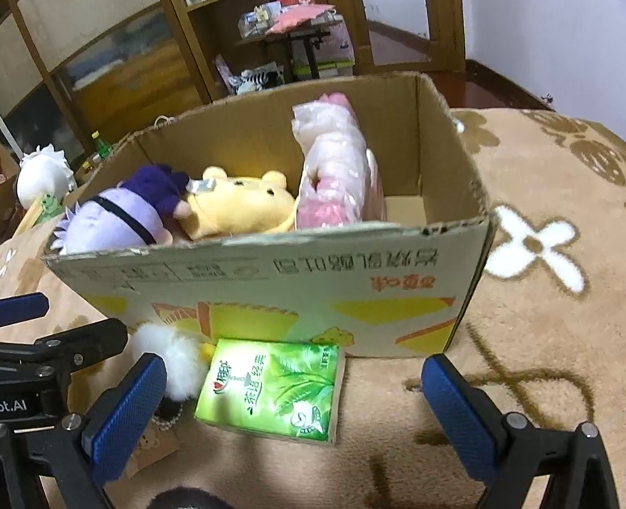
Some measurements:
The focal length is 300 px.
> In this picture, how far from the camera is the green tissue pack at (271, 393)? In centimeters, please. Round it. Number only.
14
> Which is further into the scene, pixel (318, 499) or pixel (71, 336)?
pixel (318, 499)
> Depth reading at pixel (538, 169)? In centimeters, please. Round it. Number only.
23
> Which is more close to camera, pixel (250, 448) or pixel (485, 406)?
pixel (485, 406)
> Give the depth of pixel (169, 51) relative to the camera. In centimeters, please. Round it. Number only.
97
> How far back from the lens is pixel (202, 57)? In centimeters, please. Round it. Number only.
96
